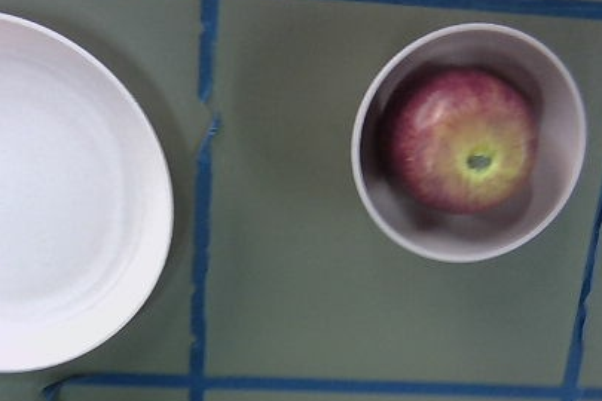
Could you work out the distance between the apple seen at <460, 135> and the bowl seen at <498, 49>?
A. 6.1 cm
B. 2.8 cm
A.
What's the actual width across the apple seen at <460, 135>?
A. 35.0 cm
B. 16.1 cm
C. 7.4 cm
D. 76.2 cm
C.
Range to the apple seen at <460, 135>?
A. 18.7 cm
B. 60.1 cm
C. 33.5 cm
C.
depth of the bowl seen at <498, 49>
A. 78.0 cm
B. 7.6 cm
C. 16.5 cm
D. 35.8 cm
D.
